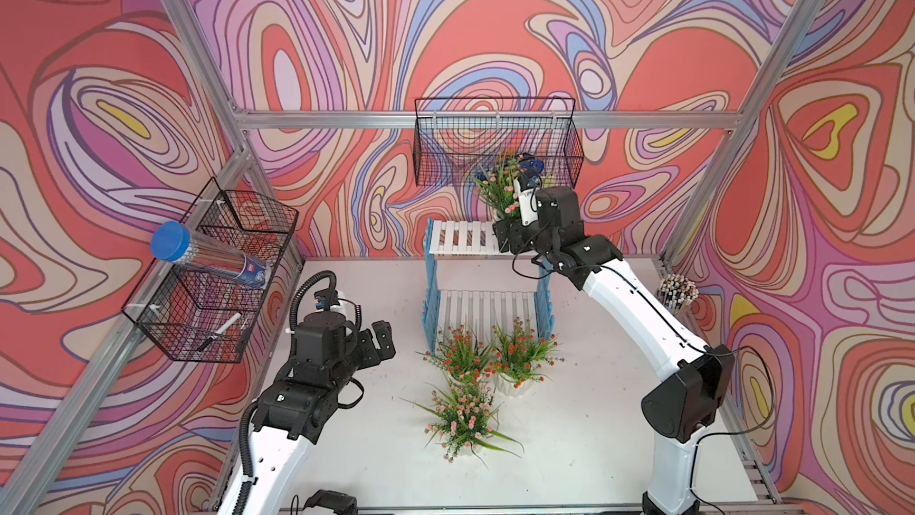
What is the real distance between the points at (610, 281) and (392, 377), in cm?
60.7
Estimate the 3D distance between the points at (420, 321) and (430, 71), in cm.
55.8
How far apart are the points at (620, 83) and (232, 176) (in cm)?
90.4
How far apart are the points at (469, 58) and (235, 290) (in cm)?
68.1
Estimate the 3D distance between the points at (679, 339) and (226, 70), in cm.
101.9
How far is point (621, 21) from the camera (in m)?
0.793
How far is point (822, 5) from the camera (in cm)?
72.7
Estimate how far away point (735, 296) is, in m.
0.960
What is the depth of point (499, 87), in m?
0.885
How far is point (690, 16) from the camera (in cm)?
77.8
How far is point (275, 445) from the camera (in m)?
0.455
